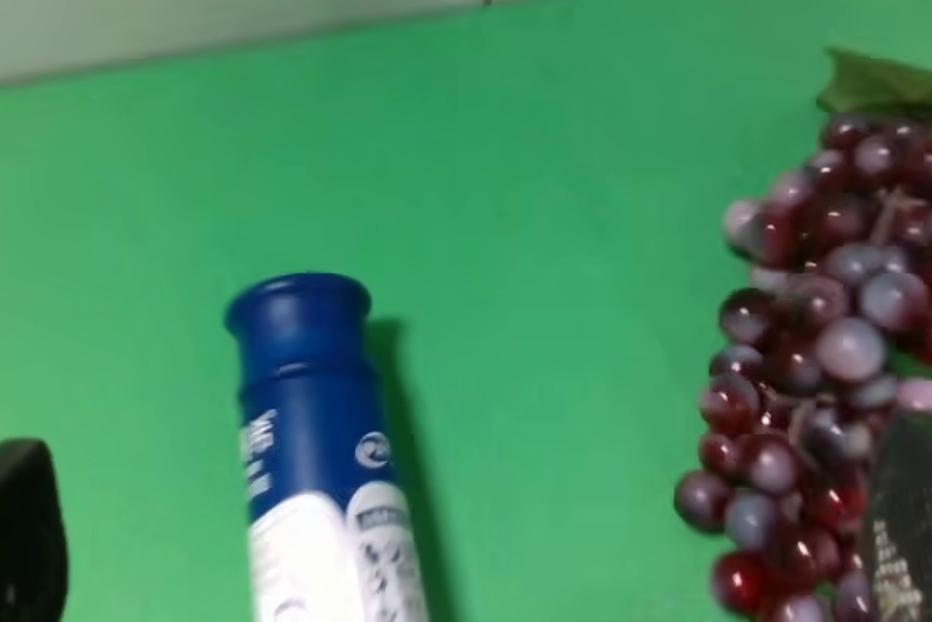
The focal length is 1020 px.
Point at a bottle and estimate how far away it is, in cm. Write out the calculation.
Location: (310, 448)
Opposite edges: (243, 472), (390, 458)
Span in the image = √((390 - 243)² + (472 - 458)²) = 148 px
True span ≈ 4.6 cm
Depth = focal length · true span / span in the image = 1020 · 4.6 / 148 = 31.7 cm
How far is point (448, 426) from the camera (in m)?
0.358
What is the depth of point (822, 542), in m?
0.294
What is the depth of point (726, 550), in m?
0.325
